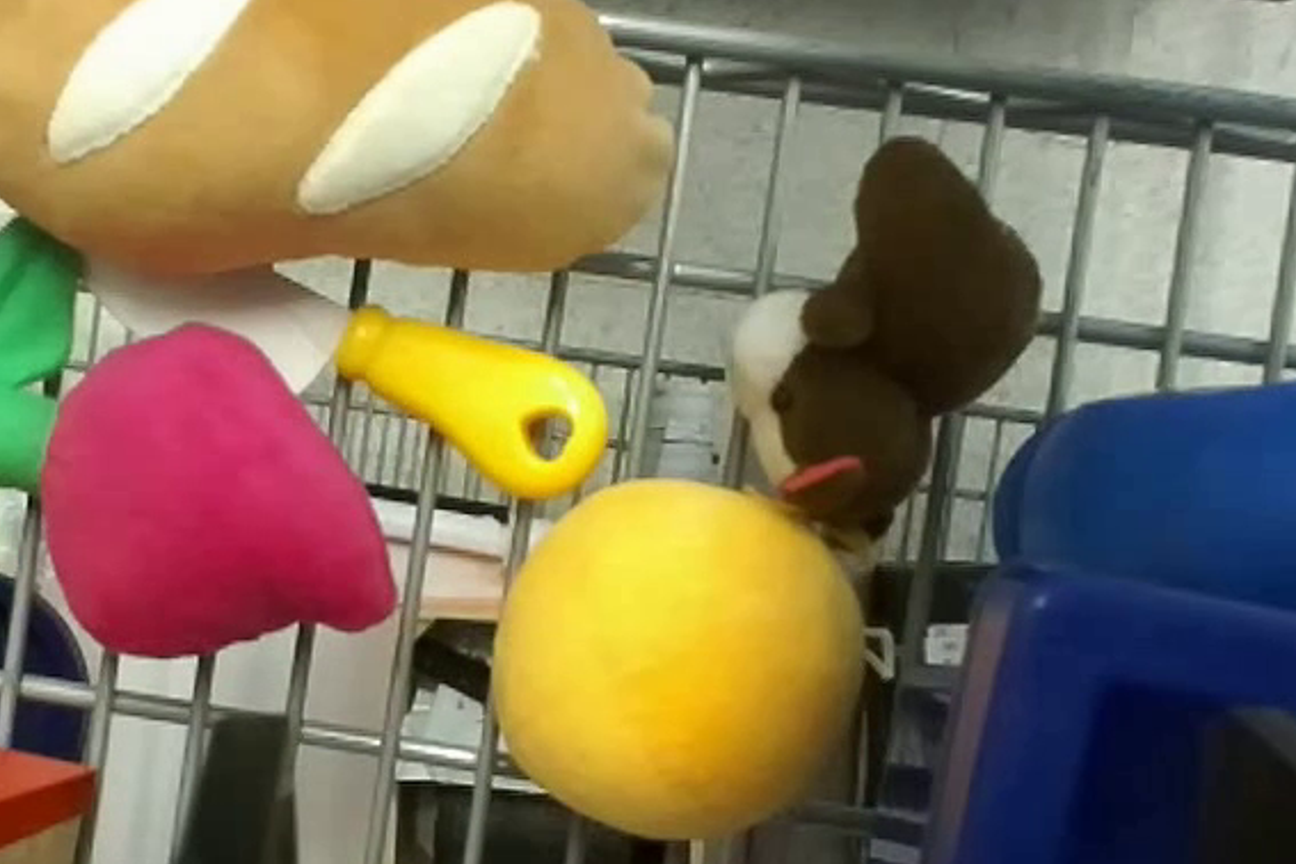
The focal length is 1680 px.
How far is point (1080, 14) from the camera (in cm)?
104.3
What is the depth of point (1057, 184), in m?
1.035
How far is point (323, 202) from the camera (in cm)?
29.5
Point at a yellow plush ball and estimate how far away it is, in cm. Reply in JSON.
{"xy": [675, 677], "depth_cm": 28.4}
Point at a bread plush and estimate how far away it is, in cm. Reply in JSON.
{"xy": [238, 90], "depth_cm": 28.8}
